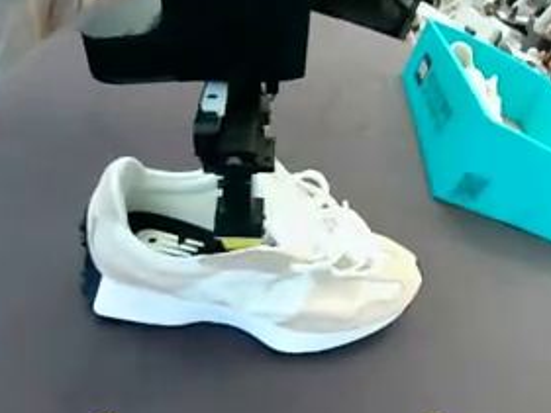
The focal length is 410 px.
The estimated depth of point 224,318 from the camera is 306 millimetres.
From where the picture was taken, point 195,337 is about 319 millimetres away.
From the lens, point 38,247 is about 340 millimetres away.
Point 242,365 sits 312 millimetres from the camera.
